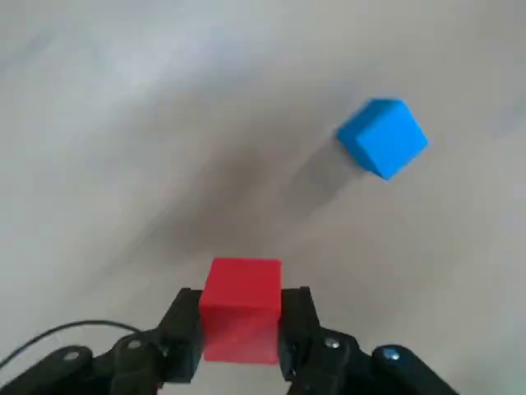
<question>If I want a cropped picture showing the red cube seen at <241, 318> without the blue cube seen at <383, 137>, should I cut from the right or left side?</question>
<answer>right</answer>
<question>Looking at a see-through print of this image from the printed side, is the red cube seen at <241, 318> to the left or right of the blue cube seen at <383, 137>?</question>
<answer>left</answer>
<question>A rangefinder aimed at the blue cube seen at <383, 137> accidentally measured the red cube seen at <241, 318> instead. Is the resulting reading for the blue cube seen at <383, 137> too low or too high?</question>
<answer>too low</answer>
